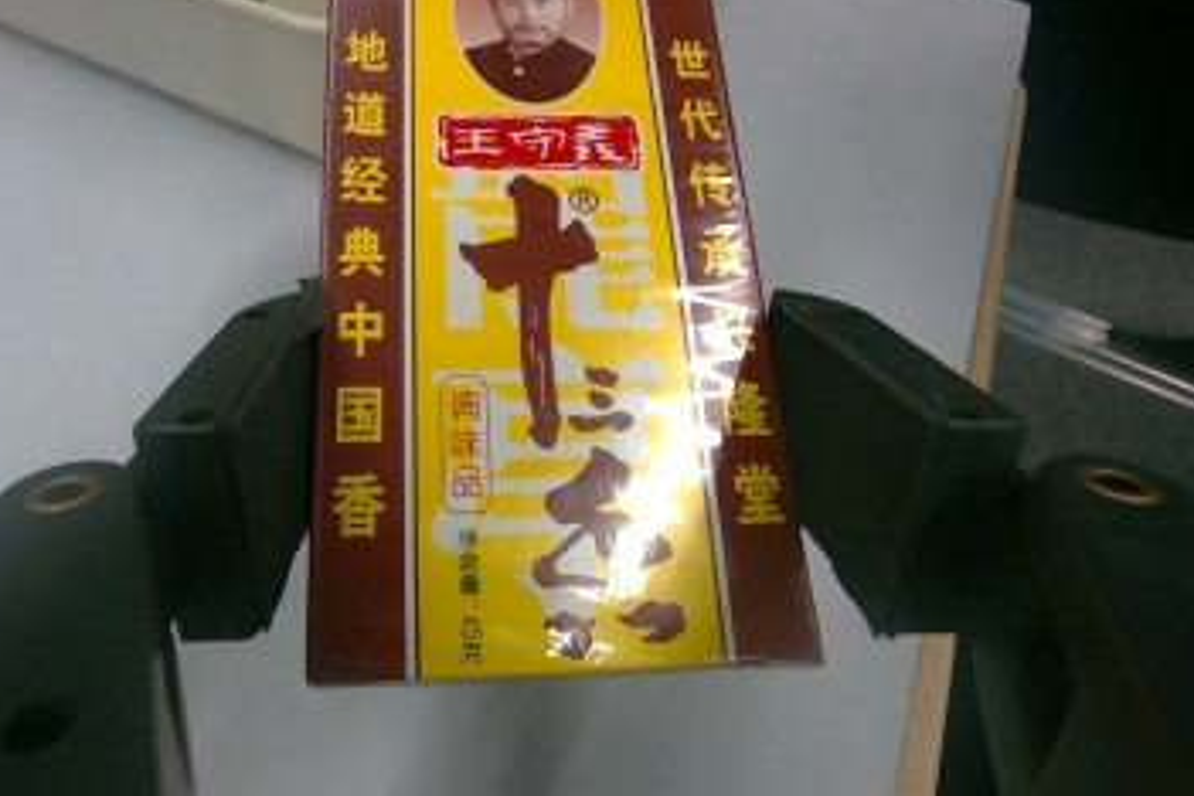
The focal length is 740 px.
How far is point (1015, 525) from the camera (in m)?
0.066
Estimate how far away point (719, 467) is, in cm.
8.5
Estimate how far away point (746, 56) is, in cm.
26.3
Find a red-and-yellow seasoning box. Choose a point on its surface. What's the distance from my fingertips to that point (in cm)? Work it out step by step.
Where the fingertips would meet: pixel (532, 356), depth ≈ 10.8 cm
Red-and-yellow seasoning box: pixel (556, 535), depth ≈ 8.0 cm
Forward = object depth − fingertip depth = 8.0 − 10.8 = -2.8 cm
Right of the fingertips ≈ 0.1 cm
Down from the fingertips ≈ 2.1 cm
Straight-line distance = √(forward² + right² + down²) = √((-2.8)² + 0.1² + 2.1²) = 3.5 cm
